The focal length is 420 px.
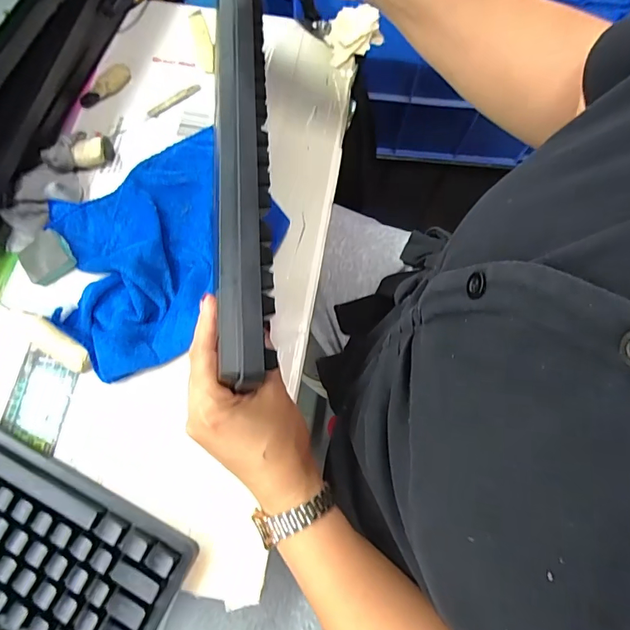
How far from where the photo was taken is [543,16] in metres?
0.328

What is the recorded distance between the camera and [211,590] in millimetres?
348

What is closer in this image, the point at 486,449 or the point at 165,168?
the point at 486,449

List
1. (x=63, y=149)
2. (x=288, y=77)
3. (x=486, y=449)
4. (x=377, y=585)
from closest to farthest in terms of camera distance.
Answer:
(x=486, y=449)
(x=377, y=585)
(x=63, y=149)
(x=288, y=77)

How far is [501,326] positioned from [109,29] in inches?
22.79

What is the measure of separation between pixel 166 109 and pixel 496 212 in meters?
0.426

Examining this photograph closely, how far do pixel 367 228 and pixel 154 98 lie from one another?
29.3 centimetres

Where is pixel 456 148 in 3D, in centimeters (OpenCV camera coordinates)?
(28.0, -33.0, 83.4)

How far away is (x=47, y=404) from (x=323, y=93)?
17.68 inches

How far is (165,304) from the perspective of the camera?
1.327 ft

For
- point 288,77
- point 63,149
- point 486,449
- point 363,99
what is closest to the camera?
point 486,449

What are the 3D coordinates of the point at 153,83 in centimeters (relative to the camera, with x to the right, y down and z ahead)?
(-19.2, -27.6, 50.1)

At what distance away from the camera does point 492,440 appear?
6.56 inches

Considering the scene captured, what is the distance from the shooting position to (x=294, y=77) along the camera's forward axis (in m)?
0.508

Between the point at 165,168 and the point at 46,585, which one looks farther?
the point at 165,168

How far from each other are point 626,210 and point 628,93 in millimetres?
70

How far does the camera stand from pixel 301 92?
50.3 cm

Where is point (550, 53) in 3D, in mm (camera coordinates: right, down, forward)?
(184, -204, 329)

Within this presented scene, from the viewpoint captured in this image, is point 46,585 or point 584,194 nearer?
point 584,194

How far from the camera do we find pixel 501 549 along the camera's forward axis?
0.147 metres

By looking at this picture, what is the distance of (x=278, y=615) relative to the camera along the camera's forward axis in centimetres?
44.4

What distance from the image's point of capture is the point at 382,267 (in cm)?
48.6

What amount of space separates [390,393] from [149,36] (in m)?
0.521
